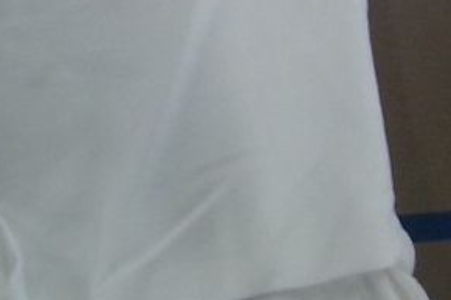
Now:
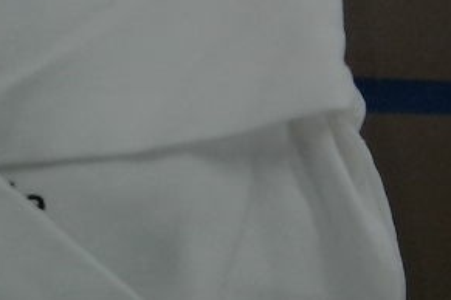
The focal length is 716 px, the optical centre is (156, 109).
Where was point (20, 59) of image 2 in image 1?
[149, 239]
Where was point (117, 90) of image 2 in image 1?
[219, 253]
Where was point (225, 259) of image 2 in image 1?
out of view
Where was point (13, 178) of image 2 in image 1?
out of view
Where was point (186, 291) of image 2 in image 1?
out of view
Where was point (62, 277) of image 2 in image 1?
out of view
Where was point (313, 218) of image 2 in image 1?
out of view
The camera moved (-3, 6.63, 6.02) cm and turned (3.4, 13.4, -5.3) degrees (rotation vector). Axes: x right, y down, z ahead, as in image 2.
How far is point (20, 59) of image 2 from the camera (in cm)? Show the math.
Same point in image 1: (149, 239)
Lens distortion: small
With the camera's turn undone = (149, 239) rotated by (-3.4, -13.4, 5.3) degrees = (-38, 279)
Shift in y = 279 − 59 = 220 px
Pixels from centre = 279 − 109 = 170 px
Depth = (focal length × move down − pixels from centre × move ahead) ÷ shift = (716 × 6.63 − 170 × 6.02) ÷ 220 = (4747.08 − 1023.4) ÷ 220 = 3723.68 ÷ 220 = 16.9 cm
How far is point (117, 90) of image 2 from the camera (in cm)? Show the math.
Same point in image 1: (219, 253)
Lens distortion: small
With the camera's turn undone = (219, 253) rotated by (-3.4, -13.4, 5.3) degrees = (35, 297)
Shift in y = 297 − 90 = 207 px
Pixels from centre = 297 − 109 = 188 px
Depth = (focal length × move down − pixels from centre × move ahead) ÷ shift = (716 × 6.63 − 188 × 6.02) ÷ 207 = (4747.08 − 1131.76) ÷ 207 = 3615.32 ÷ 207 = 17.5 cm
